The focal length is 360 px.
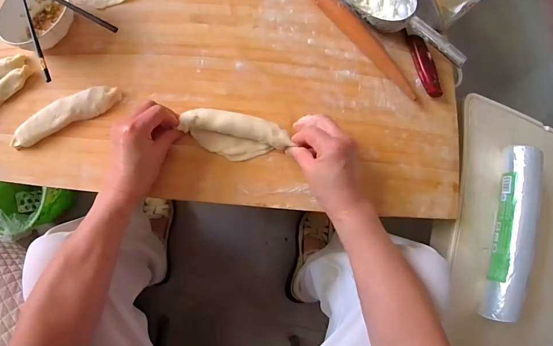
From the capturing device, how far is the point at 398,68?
51.9 cm

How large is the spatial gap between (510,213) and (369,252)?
325 millimetres

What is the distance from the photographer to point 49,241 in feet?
1.234

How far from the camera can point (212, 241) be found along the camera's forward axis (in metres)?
0.924

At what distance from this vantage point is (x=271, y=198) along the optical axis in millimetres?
465

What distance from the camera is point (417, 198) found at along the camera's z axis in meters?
0.501

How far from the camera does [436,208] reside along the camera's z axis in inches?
19.92

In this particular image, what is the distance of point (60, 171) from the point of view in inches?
17.12

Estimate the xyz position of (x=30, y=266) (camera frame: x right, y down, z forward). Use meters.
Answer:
(-0.304, 0.120, 0.356)

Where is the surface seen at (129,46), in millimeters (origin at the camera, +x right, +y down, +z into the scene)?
(-210, -188, 464)

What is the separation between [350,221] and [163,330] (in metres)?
0.645

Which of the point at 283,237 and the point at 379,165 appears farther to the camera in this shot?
the point at 283,237

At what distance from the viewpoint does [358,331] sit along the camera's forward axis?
1.421 feet

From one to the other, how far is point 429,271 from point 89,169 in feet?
1.552

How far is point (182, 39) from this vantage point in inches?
18.76

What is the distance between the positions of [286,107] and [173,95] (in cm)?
15.7

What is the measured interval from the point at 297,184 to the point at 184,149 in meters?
0.158

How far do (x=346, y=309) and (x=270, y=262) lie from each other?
0.420 metres

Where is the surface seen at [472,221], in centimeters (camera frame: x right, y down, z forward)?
(34.9, 8.2, 55.4)
